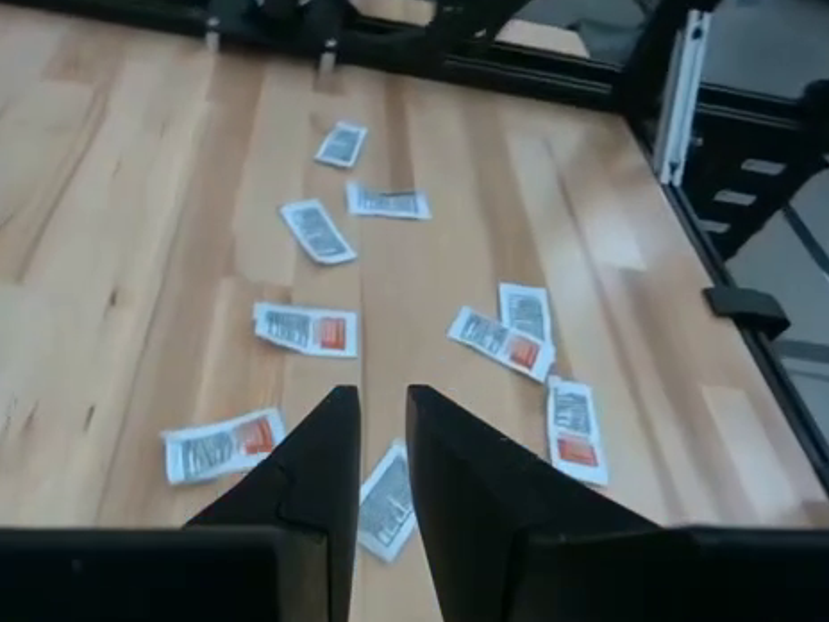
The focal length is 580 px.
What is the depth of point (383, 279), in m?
0.378
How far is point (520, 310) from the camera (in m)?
0.381
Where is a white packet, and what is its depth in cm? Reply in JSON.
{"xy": [385, 499], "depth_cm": 28.3}
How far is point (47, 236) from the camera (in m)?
0.354
